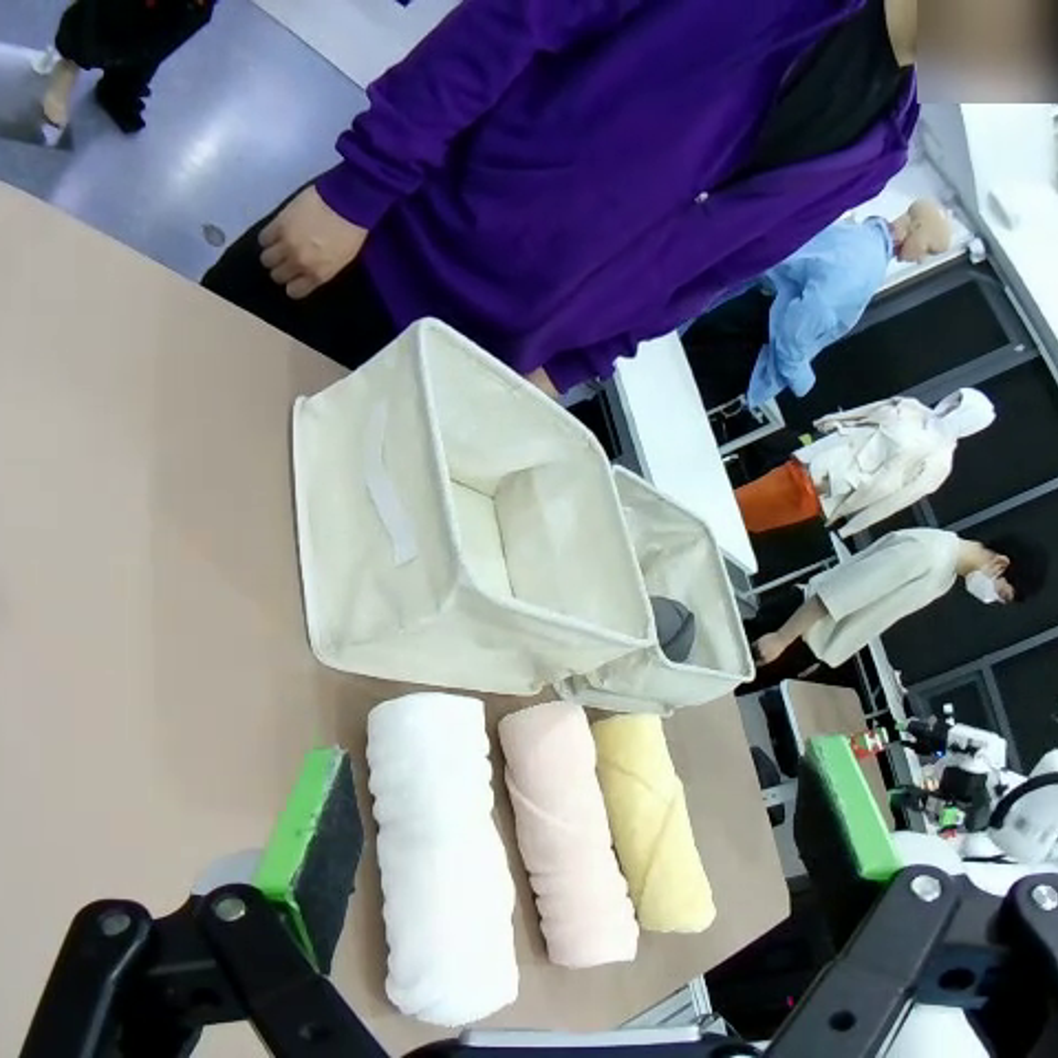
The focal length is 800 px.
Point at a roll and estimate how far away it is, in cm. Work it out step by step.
Position in the image: (560, 816)
Edge pixels: (519, 848), (607, 827)
Size in the image = sqrt((607 - 519)**2 + (848 - 827)**2) = 90 px
Real size ~ 7.2 cm
Distance = focal length * real size / size in the image = 800 * 7.2 / 90 = 64.0 cm
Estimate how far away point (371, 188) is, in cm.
56.7
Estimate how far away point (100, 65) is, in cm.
135.9
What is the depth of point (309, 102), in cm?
254.4
